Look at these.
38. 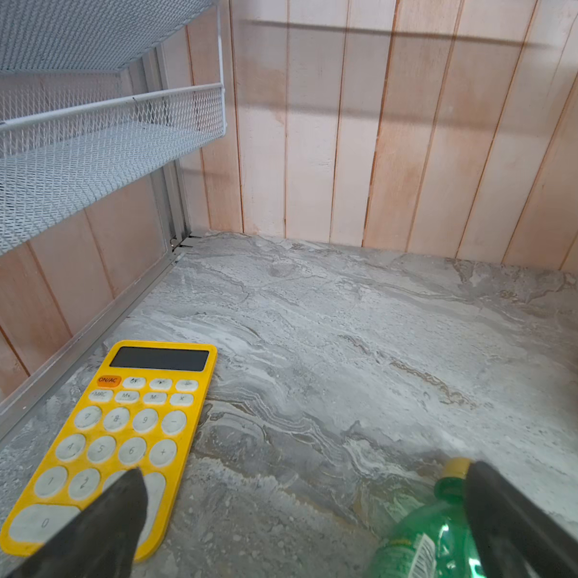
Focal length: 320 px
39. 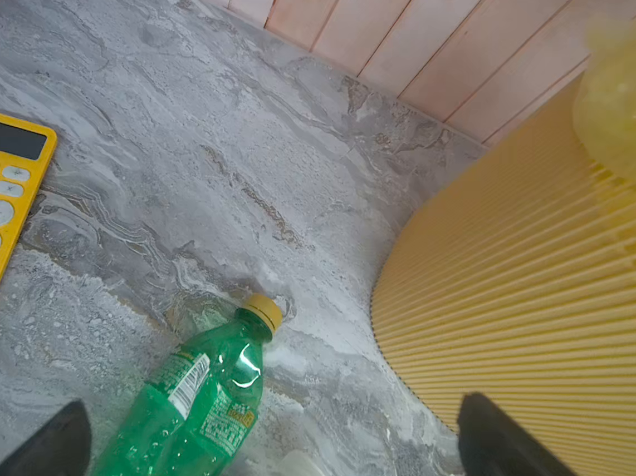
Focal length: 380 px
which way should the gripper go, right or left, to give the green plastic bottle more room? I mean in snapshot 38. left
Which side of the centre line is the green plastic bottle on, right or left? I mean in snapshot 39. left
